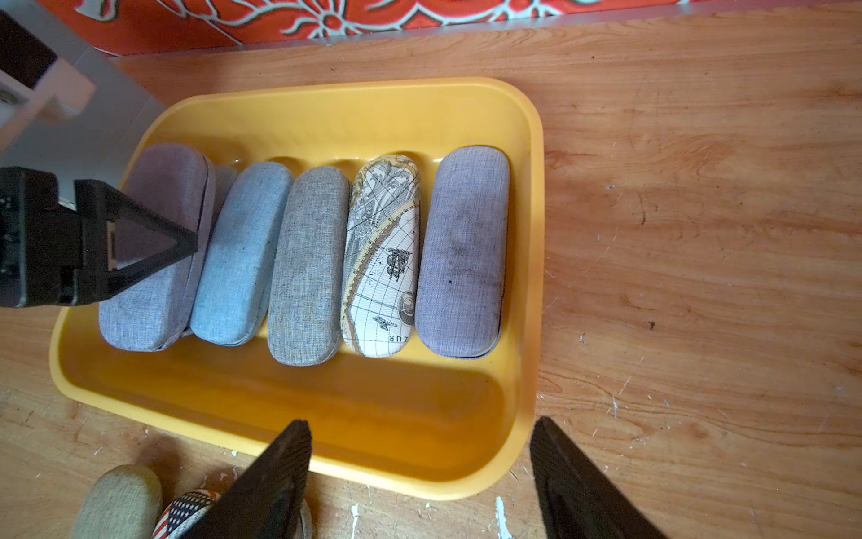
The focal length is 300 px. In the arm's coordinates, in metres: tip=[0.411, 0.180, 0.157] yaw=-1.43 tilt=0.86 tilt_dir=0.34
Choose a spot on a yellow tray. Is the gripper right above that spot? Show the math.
Yellow tray: at (420, 421)
Where the gripper would land: (467, 411)
Gap right in the picture ≈ -0.033 m
Gap up in the picture ≈ -0.007 m
Picture right, in the arm's axes = (cos(yaw), sin(yaw)) = (cos(-1.43), sin(-1.43)) = (0.140, -0.990)
Picture up, in the arm's axes = (-sin(yaw), cos(yaw)) = (0.990, 0.140)
Move = gap right * picture right + gap up * picture up = -0.033 * (0.140, -0.990) + (-0.007) * (0.990, 0.140) = (-0.012, 0.032) m
New position = tip + move = (0.411, 0.180) + (-0.012, 0.032) = (0.399, 0.212) m
Length of the move = sqrt((-0.012)^2 + 0.032^2) = 0.034 m
Lined up (within 0.02 m)? 0.034 >= 0.02, so no
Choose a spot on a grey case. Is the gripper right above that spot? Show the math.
Grey case: at (462, 270)
Where the gripper would land: (467, 411)
Gap right in the picture ≈ 0.005 m
Gap up in the picture ≈ 0.087 m
Picture right, in the arm's axes = (cos(yaw), sin(yaw)) = (cos(-1.43), sin(-1.43)) = (0.140, -0.990)
Picture up, in the arm's axes = (-sin(yaw), cos(yaw)) = (0.990, 0.140)
Move = gap right * picture right + gap up * picture up = 0.005 * (0.140, -0.990) + 0.087 * (0.990, 0.140) = (0.087, 0.007) m
New position = tip + move = (0.411, 0.180) + (0.087, 0.007) = (0.498, 0.187) m
Length of the move = sqrt(0.087^2 + 0.007^2) = 0.087 m
Lined up (within 0.02 m)? 0.087 >= 0.02, so no
